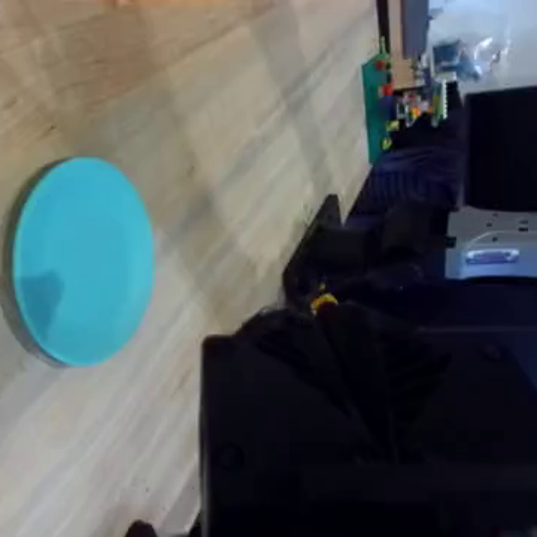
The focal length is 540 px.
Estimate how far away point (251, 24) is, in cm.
49.4
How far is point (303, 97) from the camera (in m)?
0.624
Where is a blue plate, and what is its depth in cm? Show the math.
Position in the image: (82, 248)
Endpoints: (82, 158), (82, 364)
Size in pixels = 364 − 158 = 206 px
Real size ≈ 11.3 cm
Distance from the camera = focal length × real size / size in pixels = 540 × 11.3 / 206 = 29.6 cm
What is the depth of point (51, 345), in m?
0.280
